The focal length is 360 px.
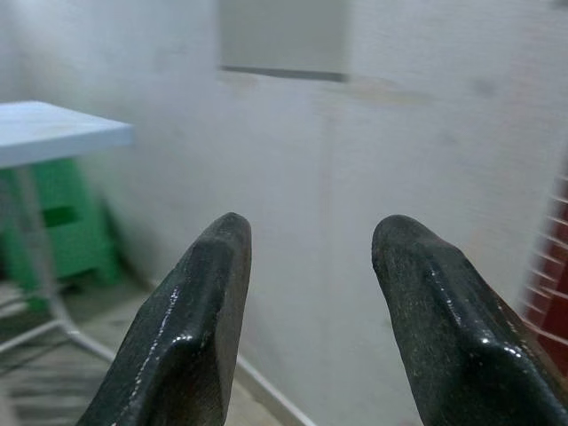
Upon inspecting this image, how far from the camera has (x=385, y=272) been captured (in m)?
0.09

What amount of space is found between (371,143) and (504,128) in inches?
6.53

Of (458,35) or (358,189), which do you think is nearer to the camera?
(458,35)

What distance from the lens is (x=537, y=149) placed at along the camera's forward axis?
35.7 cm

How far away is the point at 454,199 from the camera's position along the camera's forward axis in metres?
0.43

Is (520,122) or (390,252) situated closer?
(390,252)

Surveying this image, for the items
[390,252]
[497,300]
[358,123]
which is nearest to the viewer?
[497,300]

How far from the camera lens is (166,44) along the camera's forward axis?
2.725 ft

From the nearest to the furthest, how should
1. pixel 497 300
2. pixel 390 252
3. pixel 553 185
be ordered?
pixel 497 300, pixel 390 252, pixel 553 185

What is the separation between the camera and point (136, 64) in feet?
3.07

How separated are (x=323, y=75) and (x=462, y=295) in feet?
1.66

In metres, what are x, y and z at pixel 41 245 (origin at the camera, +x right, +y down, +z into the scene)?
(-0.709, 0.101, 1.040)

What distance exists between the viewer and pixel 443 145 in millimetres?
426

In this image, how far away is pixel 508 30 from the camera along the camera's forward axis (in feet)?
1.14

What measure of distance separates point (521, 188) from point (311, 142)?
0.989 feet

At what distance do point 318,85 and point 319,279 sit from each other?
33.9 cm

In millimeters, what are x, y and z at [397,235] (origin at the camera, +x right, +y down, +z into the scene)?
(27, 6, 88)

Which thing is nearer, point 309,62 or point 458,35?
point 458,35

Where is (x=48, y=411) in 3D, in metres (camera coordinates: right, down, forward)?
(-0.614, 0.520, 0.933)

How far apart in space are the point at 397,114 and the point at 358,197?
137mm

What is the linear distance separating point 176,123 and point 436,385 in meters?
0.91

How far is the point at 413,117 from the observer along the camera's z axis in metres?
0.44

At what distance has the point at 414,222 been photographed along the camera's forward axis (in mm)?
92
